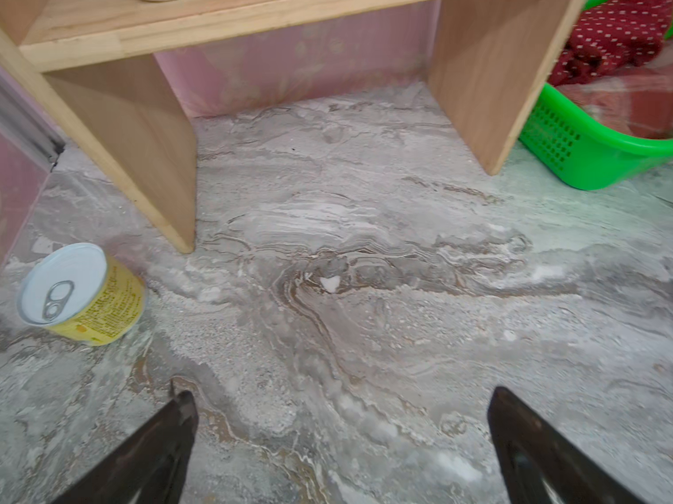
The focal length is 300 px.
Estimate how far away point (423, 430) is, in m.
0.243
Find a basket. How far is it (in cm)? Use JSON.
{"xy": [590, 154], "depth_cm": 31.3}
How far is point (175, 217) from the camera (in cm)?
31.7
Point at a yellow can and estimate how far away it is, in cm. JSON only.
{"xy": [83, 296], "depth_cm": 25.5}
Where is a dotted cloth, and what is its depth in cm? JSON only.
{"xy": [617, 33], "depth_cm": 36.1}
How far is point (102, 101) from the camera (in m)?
0.231
